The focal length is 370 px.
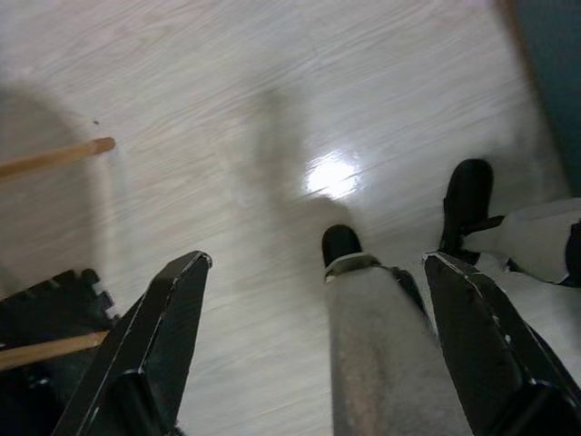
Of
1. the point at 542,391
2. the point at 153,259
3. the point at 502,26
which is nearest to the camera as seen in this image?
the point at 542,391

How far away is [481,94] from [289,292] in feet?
1.598

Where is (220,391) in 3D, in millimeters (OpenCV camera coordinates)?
(-150, 357, 750)

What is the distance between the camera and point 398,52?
0.611 m

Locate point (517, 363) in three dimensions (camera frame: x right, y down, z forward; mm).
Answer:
(41, 27, 67)

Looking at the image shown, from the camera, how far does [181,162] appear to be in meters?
0.672

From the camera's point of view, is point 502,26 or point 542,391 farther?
point 502,26

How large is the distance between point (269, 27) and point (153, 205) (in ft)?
1.231

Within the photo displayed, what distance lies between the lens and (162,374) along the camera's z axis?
0.235 ft

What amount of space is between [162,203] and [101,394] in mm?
664

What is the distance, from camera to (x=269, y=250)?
693 millimetres

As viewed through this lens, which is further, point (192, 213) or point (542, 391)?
point (192, 213)

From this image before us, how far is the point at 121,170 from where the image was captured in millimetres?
680

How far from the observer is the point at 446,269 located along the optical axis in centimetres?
9.9

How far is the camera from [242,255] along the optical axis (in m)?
0.697

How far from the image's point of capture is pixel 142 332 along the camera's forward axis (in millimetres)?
72

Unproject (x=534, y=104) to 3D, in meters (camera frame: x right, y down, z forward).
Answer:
(0.407, -0.190, 0.621)

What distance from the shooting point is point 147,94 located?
25.54 inches

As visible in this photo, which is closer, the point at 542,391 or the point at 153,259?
the point at 542,391

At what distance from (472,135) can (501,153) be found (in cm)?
6.2

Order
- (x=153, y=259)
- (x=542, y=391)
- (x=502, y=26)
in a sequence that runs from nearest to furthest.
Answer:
1. (x=542, y=391)
2. (x=502, y=26)
3. (x=153, y=259)

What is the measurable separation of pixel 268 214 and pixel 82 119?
14.90 inches

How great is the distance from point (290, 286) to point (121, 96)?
1.515 feet
